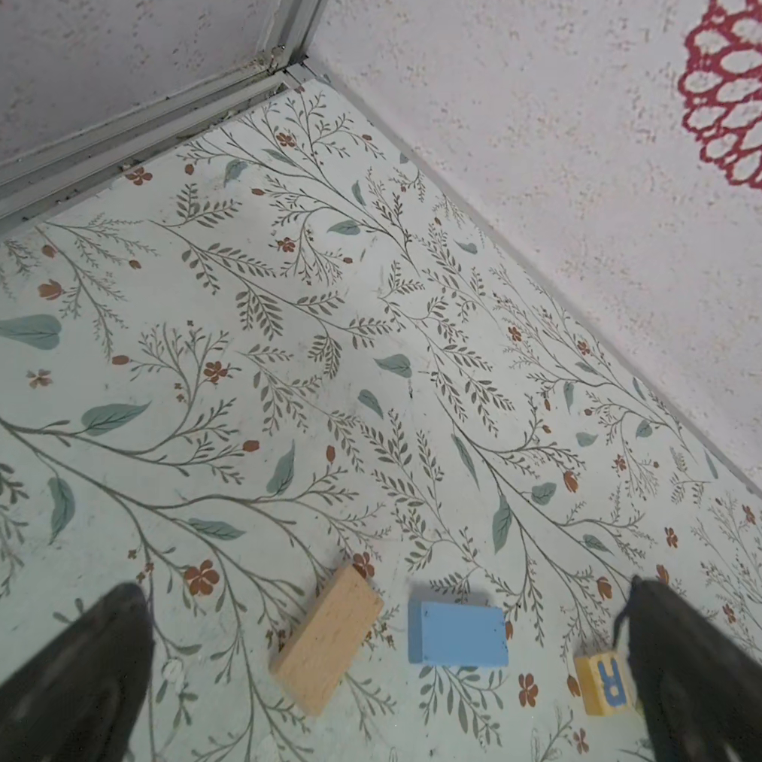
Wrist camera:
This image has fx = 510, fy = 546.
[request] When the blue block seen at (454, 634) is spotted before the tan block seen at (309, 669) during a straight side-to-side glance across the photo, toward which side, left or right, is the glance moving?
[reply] left
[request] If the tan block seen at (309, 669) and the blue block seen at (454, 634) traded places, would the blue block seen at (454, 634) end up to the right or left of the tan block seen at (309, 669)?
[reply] left
